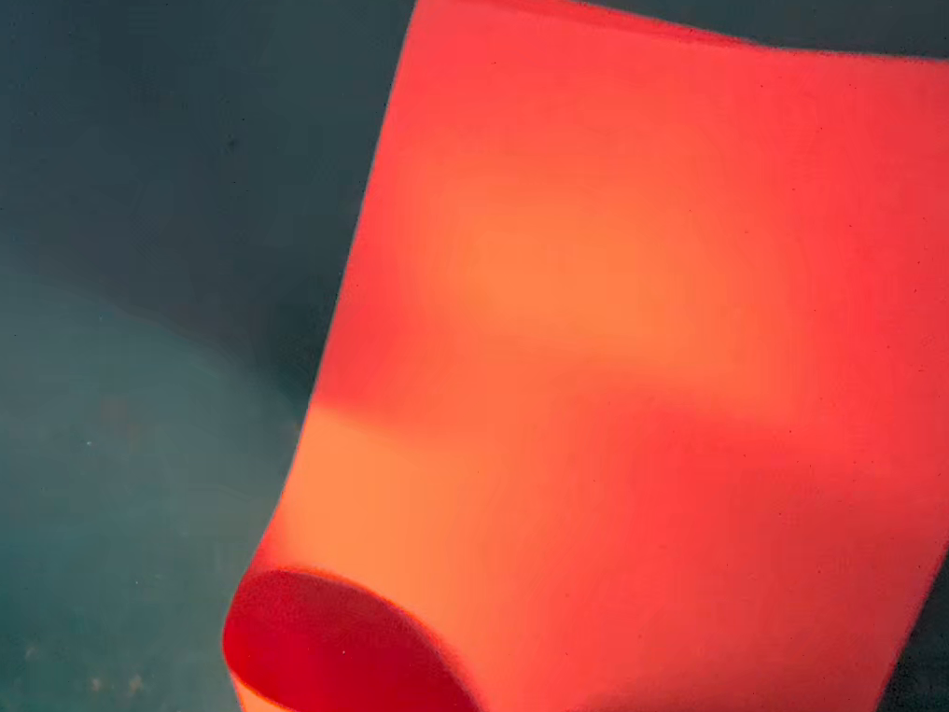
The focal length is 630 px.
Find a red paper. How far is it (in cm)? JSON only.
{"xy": [711, 263], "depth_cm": 8.7}
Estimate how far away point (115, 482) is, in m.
0.130
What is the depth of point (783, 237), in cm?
8.4
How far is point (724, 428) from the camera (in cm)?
8.7
